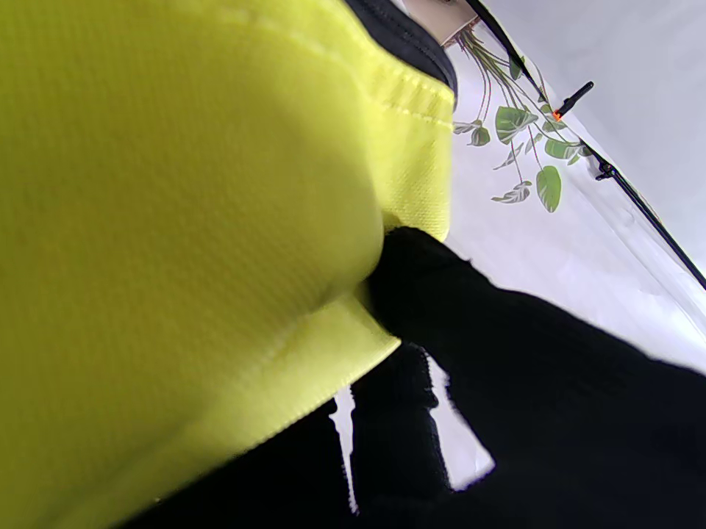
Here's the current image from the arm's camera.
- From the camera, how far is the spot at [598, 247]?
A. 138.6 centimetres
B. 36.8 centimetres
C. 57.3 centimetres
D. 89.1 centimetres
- D
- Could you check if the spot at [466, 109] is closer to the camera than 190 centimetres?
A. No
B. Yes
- B
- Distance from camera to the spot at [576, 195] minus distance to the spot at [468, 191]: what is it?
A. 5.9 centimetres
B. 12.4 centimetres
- B
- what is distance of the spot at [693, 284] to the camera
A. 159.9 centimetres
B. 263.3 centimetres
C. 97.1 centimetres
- C
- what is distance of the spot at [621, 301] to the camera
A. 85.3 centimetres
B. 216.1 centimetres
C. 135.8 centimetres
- A
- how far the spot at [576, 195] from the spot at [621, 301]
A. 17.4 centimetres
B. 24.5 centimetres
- B
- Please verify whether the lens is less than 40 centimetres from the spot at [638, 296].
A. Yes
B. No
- B
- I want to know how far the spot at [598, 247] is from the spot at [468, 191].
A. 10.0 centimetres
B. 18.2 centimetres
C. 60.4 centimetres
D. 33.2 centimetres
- D
